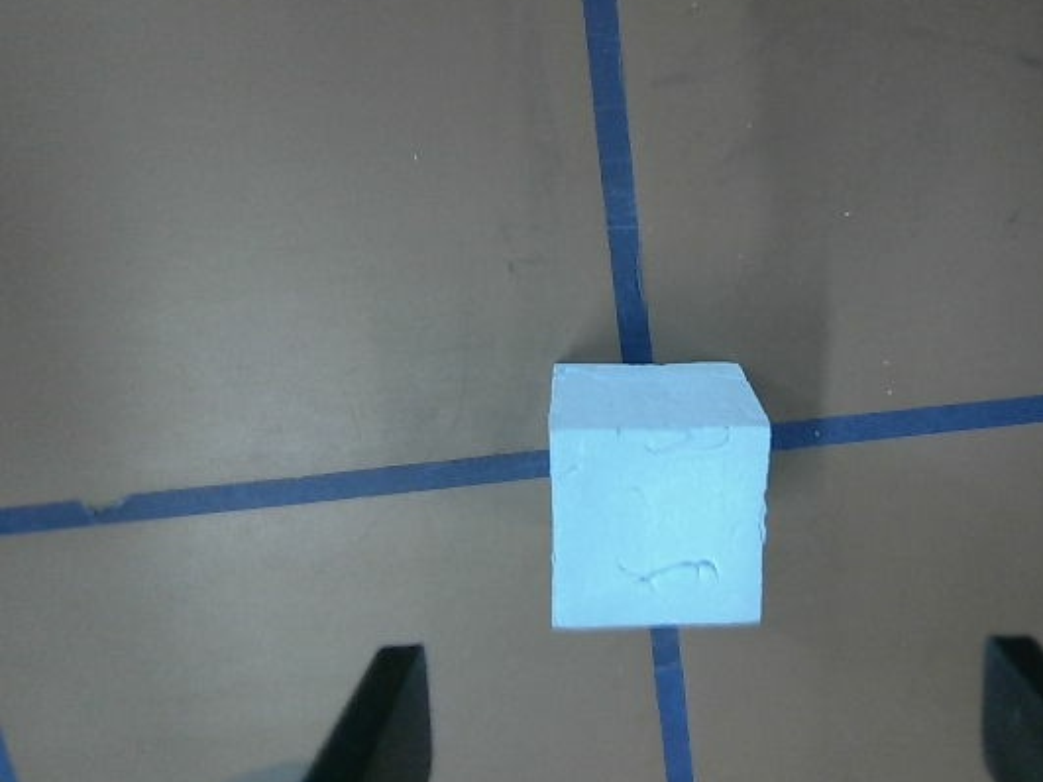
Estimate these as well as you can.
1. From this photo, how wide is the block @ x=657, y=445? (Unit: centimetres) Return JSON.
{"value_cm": 5.6}
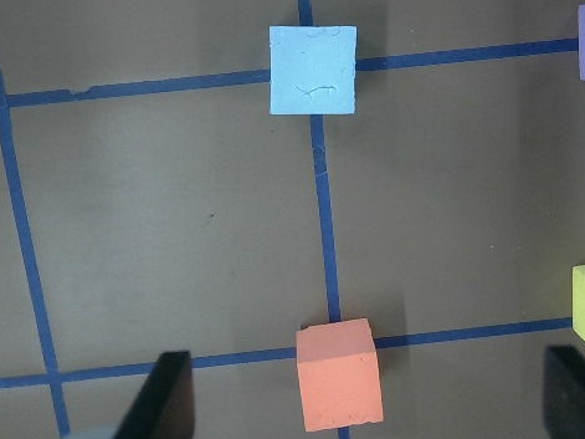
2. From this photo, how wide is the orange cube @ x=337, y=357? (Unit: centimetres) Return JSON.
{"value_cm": 5.8}
